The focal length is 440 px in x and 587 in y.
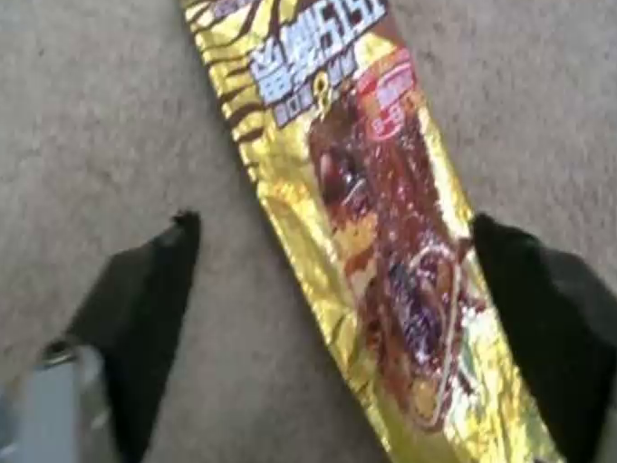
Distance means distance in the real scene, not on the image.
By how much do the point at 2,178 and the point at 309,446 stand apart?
0.100 meters

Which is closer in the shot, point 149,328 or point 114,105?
point 149,328

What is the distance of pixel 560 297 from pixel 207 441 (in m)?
0.087

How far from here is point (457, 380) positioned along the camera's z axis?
0.132 m

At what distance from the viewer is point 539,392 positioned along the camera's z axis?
9.9 cm

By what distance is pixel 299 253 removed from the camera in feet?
0.430

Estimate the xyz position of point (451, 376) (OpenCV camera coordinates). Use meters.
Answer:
(0.043, 0.033, 0.131)

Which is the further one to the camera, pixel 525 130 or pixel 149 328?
pixel 525 130

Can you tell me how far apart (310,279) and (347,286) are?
0.011m

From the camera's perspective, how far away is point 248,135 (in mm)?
135

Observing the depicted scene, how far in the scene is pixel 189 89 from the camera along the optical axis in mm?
140

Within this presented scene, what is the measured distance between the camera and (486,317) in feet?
0.449

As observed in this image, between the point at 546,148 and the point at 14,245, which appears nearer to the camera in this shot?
the point at 14,245

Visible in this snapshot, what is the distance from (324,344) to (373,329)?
0.015m

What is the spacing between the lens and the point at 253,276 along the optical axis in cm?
12.8

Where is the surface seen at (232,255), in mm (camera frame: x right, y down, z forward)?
(-22, 5, 128)

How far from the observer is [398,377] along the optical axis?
129mm

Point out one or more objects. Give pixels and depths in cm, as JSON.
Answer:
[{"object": "beige carpet", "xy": [3, 96], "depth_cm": 12.5}, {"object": "gold-brown foil snack wrapper", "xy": [375, 251], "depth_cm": 13.5}]
